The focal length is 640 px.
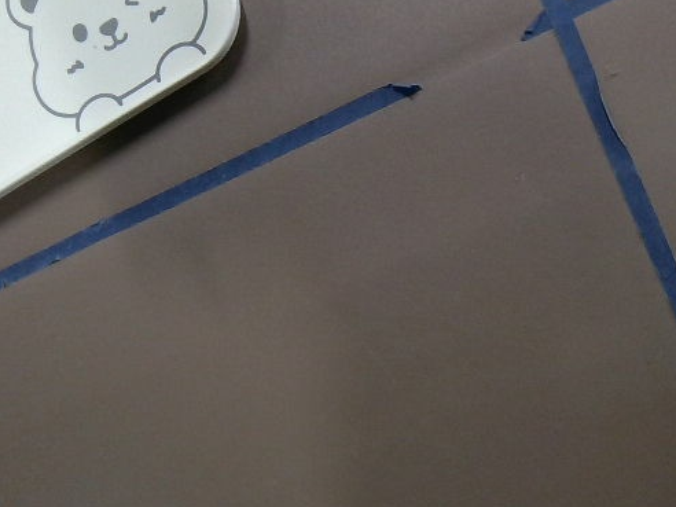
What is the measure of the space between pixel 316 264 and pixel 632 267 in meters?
0.154

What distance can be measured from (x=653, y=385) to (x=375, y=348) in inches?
5.24

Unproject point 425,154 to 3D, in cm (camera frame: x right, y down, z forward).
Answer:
(4.3, -4.9, 31.4)

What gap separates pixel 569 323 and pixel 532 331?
0.018 meters

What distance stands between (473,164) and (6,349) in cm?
28.3

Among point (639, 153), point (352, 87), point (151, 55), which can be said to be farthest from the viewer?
point (151, 55)

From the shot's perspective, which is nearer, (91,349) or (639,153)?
(639,153)

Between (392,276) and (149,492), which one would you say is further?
(149,492)

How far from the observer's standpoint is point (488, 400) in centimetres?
30.8

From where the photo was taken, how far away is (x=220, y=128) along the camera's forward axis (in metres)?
0.341

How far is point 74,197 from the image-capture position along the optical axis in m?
0.363

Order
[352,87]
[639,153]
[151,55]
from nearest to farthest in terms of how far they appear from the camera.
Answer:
[639,153], [352,87], [151,55]

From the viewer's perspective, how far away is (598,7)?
29.2cm

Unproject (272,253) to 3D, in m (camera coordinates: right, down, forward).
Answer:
(-0.034, 0.000, 0.335)

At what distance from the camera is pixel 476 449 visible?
0.310 metres

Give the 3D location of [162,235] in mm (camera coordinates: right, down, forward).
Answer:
(-95, -10, 350)

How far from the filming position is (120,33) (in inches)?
13.85

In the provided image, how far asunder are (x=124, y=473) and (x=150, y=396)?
47 mm

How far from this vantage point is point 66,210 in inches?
14.34

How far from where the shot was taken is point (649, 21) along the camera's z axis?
0.941 ft

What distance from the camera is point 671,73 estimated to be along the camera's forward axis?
285 mm

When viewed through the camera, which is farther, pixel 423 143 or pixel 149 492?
pixel 149 492

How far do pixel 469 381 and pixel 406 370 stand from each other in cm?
3.2
